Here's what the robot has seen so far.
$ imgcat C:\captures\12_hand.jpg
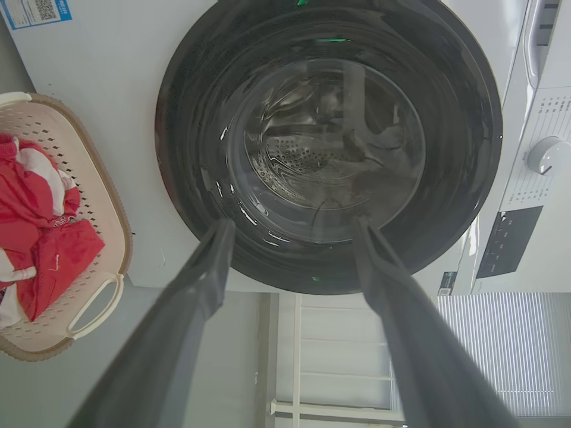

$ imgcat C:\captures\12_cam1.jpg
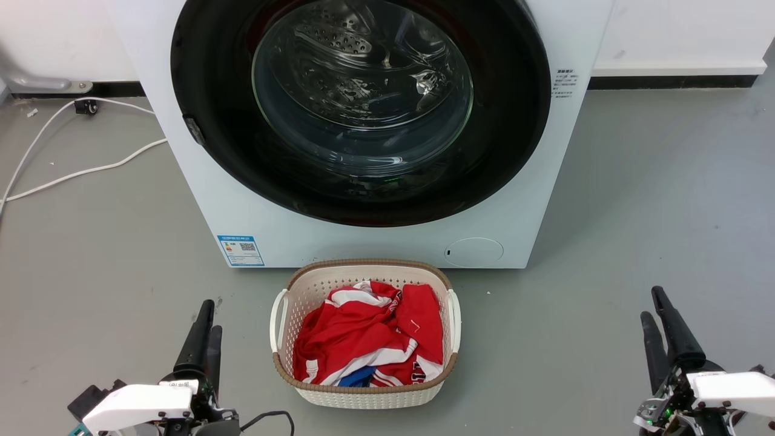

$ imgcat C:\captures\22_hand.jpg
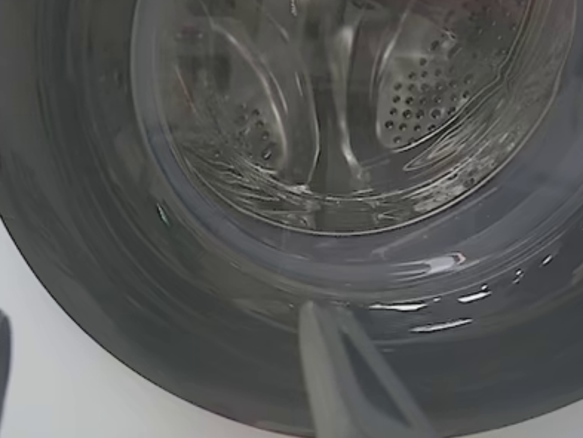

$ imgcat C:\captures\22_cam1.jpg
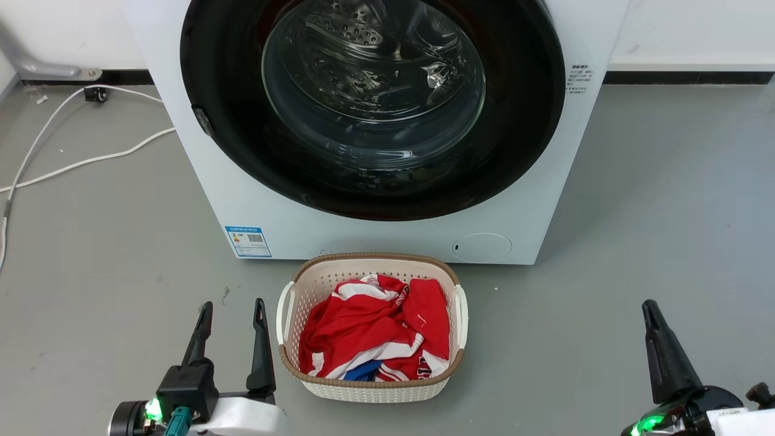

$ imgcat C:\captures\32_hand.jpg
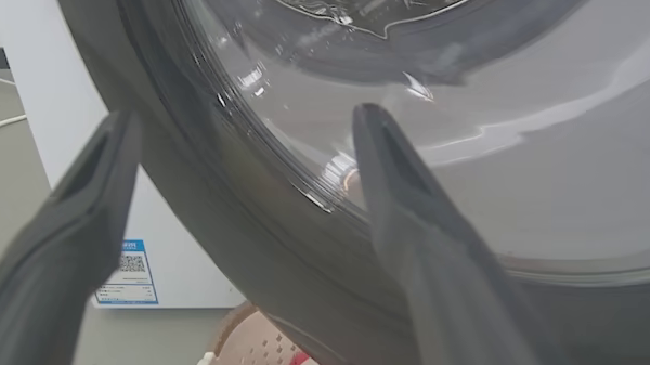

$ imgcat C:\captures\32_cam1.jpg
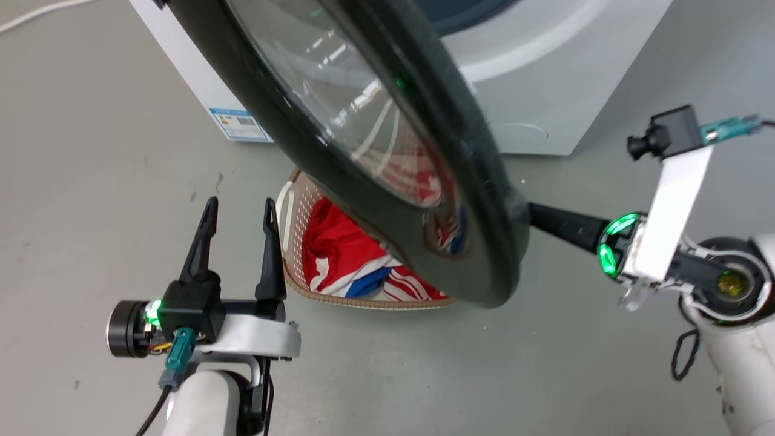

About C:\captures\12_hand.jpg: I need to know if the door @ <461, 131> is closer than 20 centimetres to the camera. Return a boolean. False
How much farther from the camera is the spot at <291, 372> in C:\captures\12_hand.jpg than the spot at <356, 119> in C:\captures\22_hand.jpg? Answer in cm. 152.2 centimetres
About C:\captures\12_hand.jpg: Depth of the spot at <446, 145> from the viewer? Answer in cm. ~38.6 centimetres
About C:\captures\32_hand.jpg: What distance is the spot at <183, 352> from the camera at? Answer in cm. ~60.3 centimetres
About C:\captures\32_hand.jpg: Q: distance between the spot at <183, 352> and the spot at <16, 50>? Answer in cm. ~37.1 centimetres
